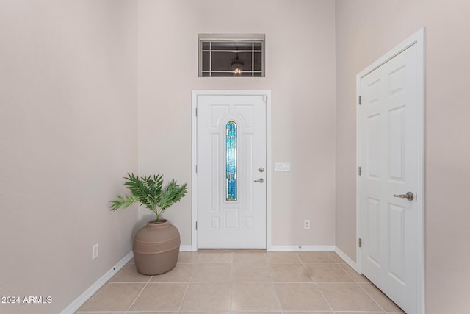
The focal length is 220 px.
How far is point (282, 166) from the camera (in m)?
2.912
